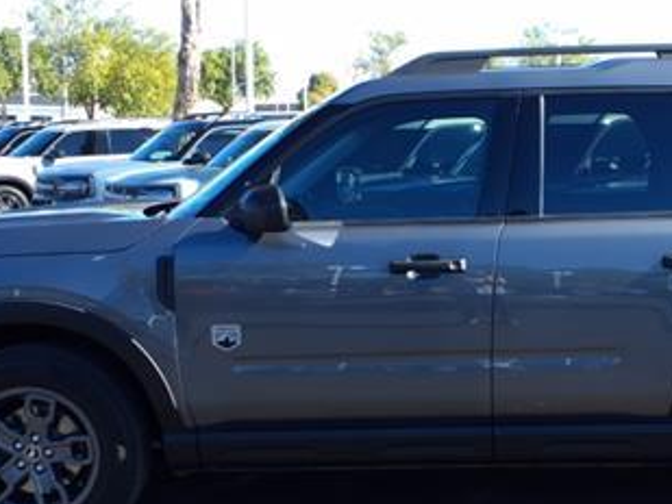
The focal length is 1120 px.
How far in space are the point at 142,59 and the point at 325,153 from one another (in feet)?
179

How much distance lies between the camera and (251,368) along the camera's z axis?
443 centimetres

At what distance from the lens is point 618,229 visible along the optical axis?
4264 mm

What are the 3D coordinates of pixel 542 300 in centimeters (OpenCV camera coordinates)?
(79, 19, 425)

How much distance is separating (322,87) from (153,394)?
7409 centimetres

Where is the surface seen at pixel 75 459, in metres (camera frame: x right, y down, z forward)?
(-1.05, 0.84, 4.69)

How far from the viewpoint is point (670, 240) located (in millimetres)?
4219

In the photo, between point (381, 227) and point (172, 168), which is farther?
point (172, 168)

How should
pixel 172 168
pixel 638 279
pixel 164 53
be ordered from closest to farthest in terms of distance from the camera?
pixel 638 279 → pixel 172 168 → pixel 164 53

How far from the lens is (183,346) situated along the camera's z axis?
4462mm

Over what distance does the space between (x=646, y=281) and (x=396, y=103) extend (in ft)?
4.02

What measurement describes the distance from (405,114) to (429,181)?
29 centimetres

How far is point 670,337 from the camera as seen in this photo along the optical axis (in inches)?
166

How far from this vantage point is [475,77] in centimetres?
457

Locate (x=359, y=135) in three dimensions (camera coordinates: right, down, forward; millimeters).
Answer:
(99, -467, 4559)

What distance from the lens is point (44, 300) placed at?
4.53 m

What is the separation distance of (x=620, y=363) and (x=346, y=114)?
1.47 metres

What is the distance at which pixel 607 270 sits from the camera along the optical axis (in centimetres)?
421

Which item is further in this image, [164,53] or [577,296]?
[164,53]

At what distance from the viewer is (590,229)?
4.28 meters

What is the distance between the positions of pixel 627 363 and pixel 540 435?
446 mm

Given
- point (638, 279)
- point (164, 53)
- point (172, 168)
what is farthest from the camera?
point (164, 53)
